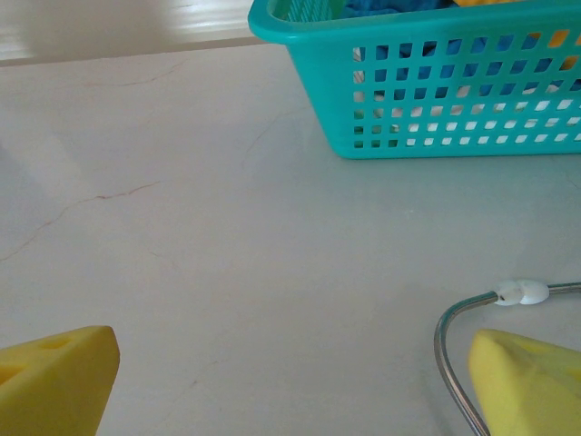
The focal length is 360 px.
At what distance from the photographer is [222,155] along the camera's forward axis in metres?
0.272

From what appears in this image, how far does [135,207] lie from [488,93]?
22.7 centimetres

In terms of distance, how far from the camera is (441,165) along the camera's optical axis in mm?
232

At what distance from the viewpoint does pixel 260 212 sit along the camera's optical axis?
0.229 metres

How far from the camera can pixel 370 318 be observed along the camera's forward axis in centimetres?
17.4

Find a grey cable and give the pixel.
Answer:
[440, 349]

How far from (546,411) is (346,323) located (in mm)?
109

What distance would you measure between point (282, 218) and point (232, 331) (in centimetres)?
7.6

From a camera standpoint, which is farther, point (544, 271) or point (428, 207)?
point (428, 207)

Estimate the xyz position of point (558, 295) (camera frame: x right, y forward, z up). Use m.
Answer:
(0.128, 0.167, -0.037)

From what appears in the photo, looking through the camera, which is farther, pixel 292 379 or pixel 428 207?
pixel 428 207

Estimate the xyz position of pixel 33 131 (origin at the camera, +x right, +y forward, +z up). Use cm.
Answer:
(-24.5, 33.9, 8.3)

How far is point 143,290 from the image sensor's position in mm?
203

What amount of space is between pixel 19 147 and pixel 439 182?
0.358 metres

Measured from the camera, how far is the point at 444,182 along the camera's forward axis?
223 millimetres

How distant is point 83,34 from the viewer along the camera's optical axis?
1.428 ft

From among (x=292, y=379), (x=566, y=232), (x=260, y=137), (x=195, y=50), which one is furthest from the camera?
(x=195, y=50)

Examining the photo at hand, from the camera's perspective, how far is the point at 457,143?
0.711 ft
